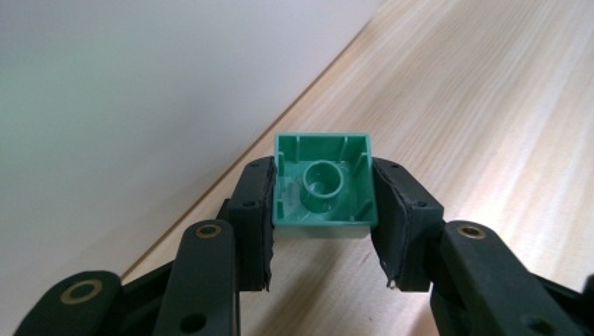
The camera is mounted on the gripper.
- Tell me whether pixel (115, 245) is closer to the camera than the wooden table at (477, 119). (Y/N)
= Y
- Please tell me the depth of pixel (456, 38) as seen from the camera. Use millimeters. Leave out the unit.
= 187
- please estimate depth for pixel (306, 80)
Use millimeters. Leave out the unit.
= 136
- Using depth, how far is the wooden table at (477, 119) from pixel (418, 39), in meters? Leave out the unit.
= 0.061
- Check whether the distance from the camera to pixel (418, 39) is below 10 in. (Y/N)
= Y
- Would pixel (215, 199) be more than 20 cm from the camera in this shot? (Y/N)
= N
